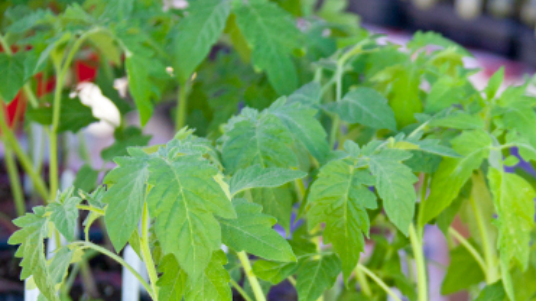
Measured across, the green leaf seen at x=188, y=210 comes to 4.3 cm.
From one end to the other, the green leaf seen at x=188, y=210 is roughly 6.5 cm.
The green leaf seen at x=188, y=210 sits 80.1 cm from the camera.
